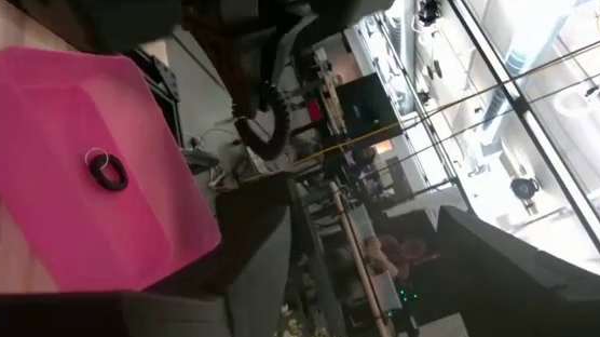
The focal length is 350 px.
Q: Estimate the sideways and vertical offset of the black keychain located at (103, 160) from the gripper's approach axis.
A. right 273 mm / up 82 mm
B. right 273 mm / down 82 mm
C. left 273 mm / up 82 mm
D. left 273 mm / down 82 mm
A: D.
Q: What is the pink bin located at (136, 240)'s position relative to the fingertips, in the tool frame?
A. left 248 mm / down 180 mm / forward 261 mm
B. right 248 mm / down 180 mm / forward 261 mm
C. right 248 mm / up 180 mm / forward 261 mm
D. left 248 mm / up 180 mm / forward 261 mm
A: A.
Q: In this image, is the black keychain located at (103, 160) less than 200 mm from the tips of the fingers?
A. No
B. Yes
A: A.
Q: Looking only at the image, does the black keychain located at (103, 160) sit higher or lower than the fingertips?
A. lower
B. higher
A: B.
